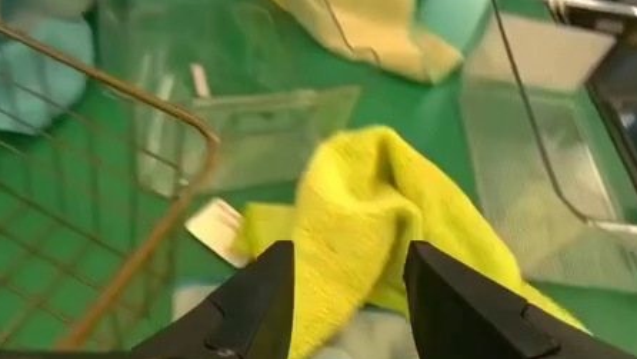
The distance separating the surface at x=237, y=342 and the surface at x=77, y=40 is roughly 37.0 cm.
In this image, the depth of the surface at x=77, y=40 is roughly 35.6 cm.
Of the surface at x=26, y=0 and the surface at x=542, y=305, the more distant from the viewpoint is the surface at x=26, y=0.
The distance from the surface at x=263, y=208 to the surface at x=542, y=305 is 19.1 cm.
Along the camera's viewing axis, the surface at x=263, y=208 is 32.3 cm out.
